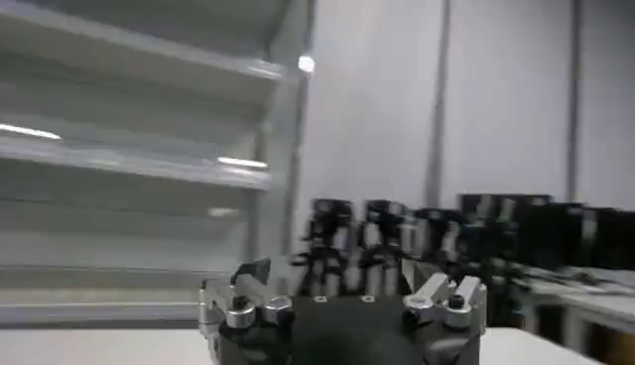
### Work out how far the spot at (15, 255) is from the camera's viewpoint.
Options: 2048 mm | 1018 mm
1018 mm

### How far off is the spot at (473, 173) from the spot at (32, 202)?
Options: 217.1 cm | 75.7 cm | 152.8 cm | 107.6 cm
217.1 cm

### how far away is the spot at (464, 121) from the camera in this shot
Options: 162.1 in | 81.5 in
81.5 in

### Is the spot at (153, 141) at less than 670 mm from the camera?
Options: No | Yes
No

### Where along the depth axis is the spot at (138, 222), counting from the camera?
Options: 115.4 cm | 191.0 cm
115.4 cm

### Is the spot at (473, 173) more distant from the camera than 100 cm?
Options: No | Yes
Yes

